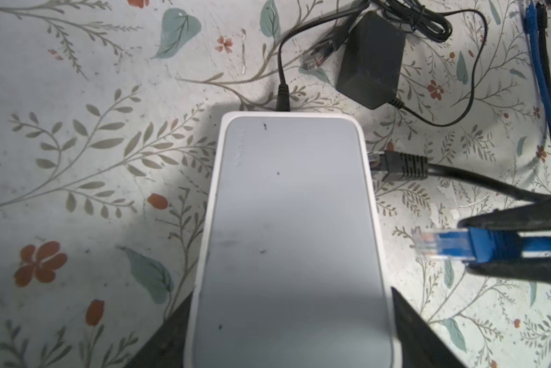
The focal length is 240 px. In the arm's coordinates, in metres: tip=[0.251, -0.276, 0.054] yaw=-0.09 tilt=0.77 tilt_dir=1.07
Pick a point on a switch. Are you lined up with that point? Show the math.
Switch: at (294, 228)
Going straight down, the gripper lands at: (290, 304)
Error right in the image ≈ -0.001 m
Error up in the image ≈ 0.027 m
Image right, in the arm's axes = (cos(yaw), sin(yaw)) = (cos(-0.09), sin(-0.09)) = (0.996, -0.090)
Image up, in the arm's axes = (-sin(yaw), cos(yaw)) = (0.090, 0.996)
Move = error right · image right + error up · image up = -0.001 · (0.996, -0.090) + 0.027 · (0.090, 0.996) = (0.001, 0.027) m
Goal = tip + move = (0.251, -0.276) + (0.001, 0.027) = (0.252, -0.249) m
Distance to move = √(0.001² + 0.027²) = 0.027 m
Lined up (within 0.02 m)? 0.027 ≥ 0.02, so no
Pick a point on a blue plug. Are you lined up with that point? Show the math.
Blue plug: at (442, 246)
Going straight down, the gripper lands at: (290, 304)
Error right in the image ≈ 0.055 m
Error up in the image ≈ 0.020 m
Image right, in the arm's axes = (cos(yaw), sin(yaw)) = (cos(-0.09), sin(-0.09)) = (0.996, -0.090)
Image up, in the arm's axes = (-sin(yaw), cos(yaw)) = (0.090, 0.996)
Move = error right · image right + error up · image up = 0.055 · (0.996, -0.090) + 0.020 · (0.090, 0.996) = (0.057, 0.015) m
Goal = tip + move = (0.251, -0.276) + (0.057, 0.015) = (0.308, -0.261) m
Distance to move = √(0.057² + 0.015²) = 0.059 m
Lined up (within 0.02 m)? 0.059 ≥ 0.02, so no
